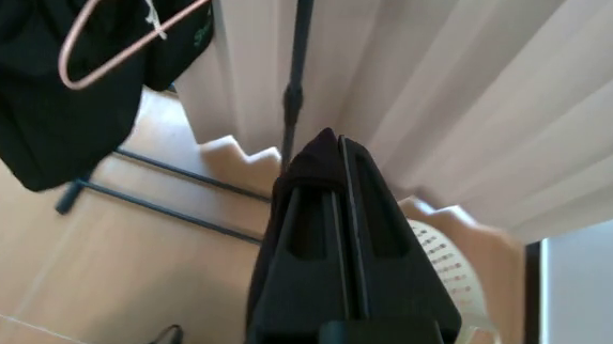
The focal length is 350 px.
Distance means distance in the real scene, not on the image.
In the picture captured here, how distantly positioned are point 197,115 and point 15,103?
28.00 inches

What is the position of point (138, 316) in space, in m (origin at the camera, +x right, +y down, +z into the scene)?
(-0.545, 0.470, 1.124)

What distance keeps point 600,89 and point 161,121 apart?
4.589 ft

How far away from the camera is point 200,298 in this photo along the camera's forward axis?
116.8cm

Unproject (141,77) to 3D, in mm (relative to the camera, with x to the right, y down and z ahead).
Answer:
(-359, -207, 747)

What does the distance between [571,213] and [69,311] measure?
1656mm

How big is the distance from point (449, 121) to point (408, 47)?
0.919ft

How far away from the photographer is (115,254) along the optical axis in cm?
118.9

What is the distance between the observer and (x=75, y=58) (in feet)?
1.76

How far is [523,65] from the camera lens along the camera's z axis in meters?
0.68

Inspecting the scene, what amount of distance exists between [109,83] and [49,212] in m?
0.85

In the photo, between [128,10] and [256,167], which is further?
[256,167]

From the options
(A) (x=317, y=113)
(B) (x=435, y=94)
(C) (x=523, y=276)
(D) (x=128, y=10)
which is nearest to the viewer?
(D) (x=128, y=10)

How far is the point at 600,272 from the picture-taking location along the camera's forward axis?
0.97 meters

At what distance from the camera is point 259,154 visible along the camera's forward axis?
4.611 feet

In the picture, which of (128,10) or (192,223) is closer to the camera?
(128,10)

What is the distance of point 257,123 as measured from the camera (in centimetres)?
120.7

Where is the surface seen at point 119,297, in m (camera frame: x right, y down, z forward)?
(-0.617, 0.414, 1.140)

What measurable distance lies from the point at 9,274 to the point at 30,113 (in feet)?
2.99

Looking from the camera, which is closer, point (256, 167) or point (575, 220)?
point (575, 220)

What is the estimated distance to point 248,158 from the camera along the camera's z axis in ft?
4.56

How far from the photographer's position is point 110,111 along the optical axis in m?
0.68

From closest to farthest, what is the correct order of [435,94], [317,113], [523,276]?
[435,94]
[317,113]
[523,276]
